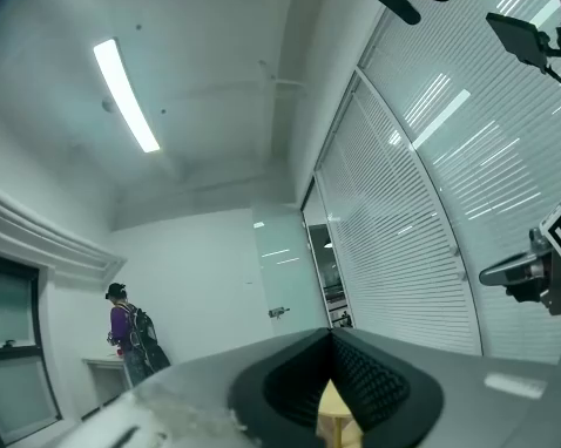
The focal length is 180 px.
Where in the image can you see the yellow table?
(339, 438)

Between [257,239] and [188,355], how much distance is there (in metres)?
1.879

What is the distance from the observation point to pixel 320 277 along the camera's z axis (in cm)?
255.1

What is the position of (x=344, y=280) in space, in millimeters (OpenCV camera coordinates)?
(575, 528, 1496)

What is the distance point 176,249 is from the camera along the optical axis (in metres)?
2.534

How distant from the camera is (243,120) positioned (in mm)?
2441

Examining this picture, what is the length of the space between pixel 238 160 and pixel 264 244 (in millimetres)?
1916

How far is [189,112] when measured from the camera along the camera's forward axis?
211.0 centimetres

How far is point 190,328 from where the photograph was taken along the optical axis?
2.137 meters

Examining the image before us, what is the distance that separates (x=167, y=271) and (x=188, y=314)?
683 mm

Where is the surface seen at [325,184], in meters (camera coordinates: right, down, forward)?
(0.441, -0.400, 1.710)

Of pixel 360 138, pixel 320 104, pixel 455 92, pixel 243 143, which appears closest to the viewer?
pixel 455 92

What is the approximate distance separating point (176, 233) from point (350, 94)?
2.784 metres

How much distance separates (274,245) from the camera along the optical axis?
2.127 meters

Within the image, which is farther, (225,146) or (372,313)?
(225,146)

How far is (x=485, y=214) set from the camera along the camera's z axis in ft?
1.147

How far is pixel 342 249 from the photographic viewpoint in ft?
4.918

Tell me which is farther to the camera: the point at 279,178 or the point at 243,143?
the point at 279,178
